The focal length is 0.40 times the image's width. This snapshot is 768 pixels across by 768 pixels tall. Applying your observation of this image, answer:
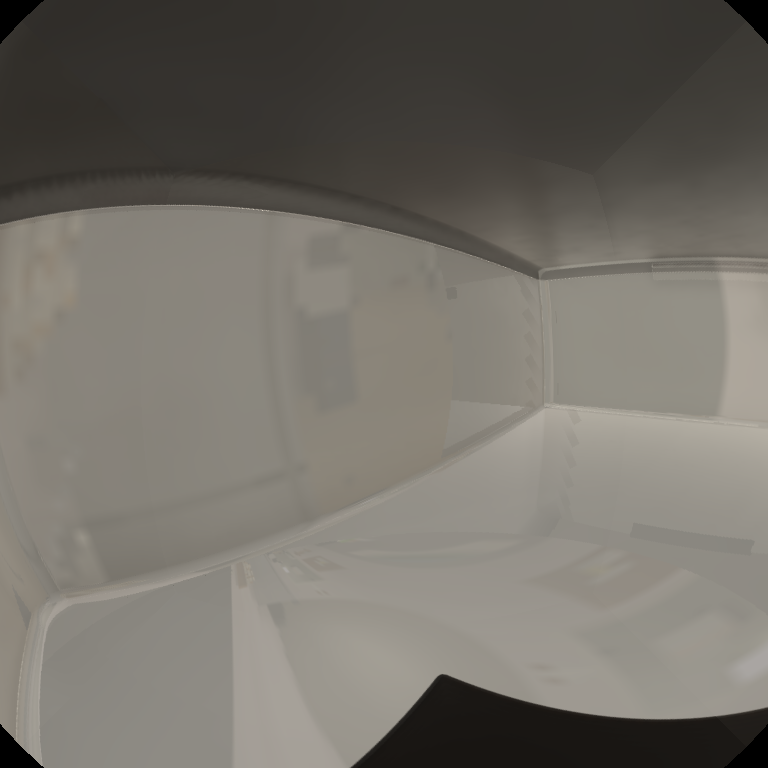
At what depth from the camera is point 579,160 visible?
99 mm

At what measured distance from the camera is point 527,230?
0.209 m

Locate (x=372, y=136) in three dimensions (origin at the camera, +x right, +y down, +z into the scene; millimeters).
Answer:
(-5, -99, 96)

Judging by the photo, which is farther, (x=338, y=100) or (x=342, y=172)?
(x=342, y=172)

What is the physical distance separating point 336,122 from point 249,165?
0.045 m

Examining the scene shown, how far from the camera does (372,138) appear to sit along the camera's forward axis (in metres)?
0.097

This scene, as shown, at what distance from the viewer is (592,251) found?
0.247 m

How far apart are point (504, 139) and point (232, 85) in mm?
105

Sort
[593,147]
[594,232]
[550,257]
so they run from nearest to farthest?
[593,147] < [594,232] < [550,257]

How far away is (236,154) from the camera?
92 millimetres

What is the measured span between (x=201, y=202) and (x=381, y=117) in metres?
0.087

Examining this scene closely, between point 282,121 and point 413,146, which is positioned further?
point 413,146

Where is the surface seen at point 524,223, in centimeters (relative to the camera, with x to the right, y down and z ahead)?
(10.6, -12.1, 19.5)

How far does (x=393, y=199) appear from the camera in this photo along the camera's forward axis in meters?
0.160

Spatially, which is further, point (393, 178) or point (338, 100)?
point (393, 178)

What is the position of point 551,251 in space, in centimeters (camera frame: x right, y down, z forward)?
(17.1, -13.5, 26.4)

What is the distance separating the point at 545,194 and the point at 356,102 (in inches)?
5.00

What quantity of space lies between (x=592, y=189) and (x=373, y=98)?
13.5 cm

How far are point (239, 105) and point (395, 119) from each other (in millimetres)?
56

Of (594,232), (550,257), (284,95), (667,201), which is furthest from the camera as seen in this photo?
(550,257)

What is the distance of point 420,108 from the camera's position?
7.8cm

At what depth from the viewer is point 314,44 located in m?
0.045

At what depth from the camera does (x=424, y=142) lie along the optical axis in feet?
0.332
